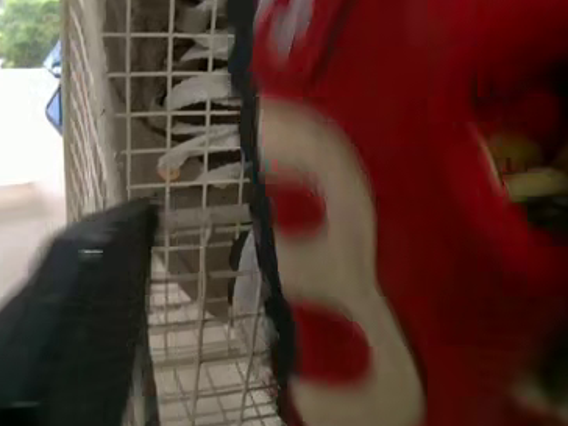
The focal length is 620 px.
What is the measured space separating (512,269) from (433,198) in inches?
0.51

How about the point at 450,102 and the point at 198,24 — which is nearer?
the point at 450,102

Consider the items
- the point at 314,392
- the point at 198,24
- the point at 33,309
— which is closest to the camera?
the point at 33,309

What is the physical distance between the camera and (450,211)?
0.077 metres

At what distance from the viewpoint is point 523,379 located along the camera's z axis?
0.082 metres

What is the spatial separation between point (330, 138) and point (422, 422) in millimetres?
43

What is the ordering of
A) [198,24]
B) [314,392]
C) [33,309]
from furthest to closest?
[198,24], [314,392], [33,309]

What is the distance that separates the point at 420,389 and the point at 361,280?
1.7 centimetres

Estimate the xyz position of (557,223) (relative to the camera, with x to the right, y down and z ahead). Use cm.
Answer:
(4.0, 0.2, 8.9)

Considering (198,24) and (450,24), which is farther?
(198,24)

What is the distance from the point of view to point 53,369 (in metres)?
0.064

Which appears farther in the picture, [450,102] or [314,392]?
[314,392]

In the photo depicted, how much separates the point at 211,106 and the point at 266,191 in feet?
0.335

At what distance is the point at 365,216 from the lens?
0.087 metres

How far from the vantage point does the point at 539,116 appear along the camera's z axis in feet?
0.301

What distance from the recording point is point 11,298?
0.071 meters

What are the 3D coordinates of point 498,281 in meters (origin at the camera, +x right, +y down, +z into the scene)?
(0.027, 0.008, 0.077)

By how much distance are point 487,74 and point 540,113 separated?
18 mm

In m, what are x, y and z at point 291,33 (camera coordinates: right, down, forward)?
(0.001, -0.027, 0.092)

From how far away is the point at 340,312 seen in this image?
9.7 cm

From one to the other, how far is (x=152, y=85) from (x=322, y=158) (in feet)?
0.378

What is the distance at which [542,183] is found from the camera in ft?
0.295

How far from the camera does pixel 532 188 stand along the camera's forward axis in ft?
0.296
